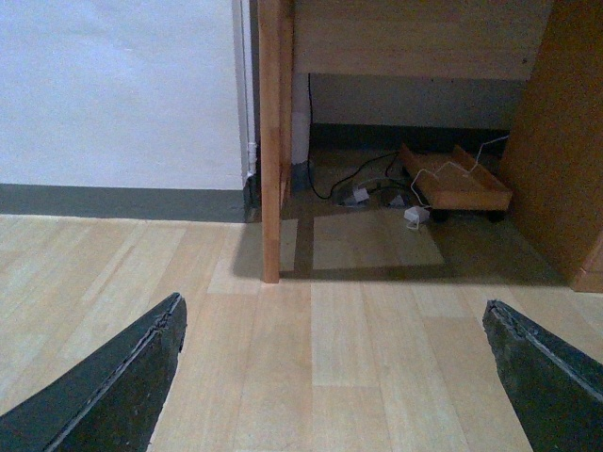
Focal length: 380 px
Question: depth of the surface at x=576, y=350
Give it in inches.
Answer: 3.1

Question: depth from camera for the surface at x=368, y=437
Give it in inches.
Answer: 23.0

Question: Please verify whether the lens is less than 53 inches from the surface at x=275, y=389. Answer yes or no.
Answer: yes

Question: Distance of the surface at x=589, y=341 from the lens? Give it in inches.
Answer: 30.2

